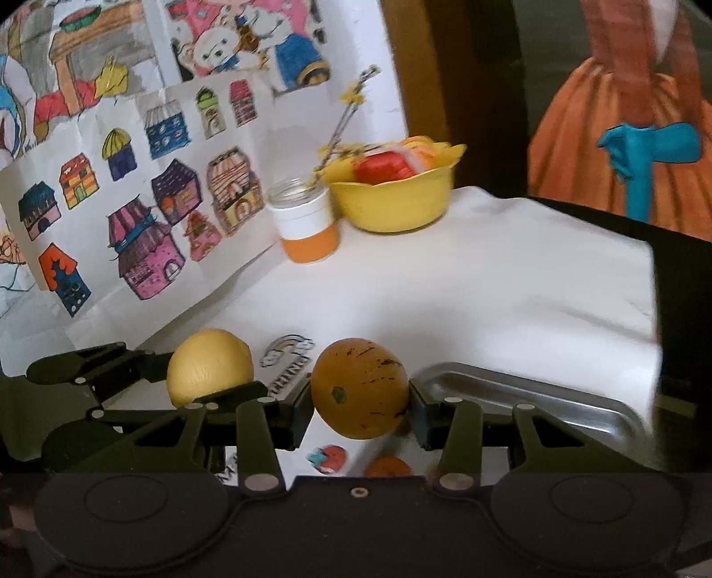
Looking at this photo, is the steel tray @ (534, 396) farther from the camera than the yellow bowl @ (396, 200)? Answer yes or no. No
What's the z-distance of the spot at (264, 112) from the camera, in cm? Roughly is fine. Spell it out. Thirty-eight centimetres
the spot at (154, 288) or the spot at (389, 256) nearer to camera The spot at (154, 288)
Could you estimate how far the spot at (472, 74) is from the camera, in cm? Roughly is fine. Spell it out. Fifty-two centimetres
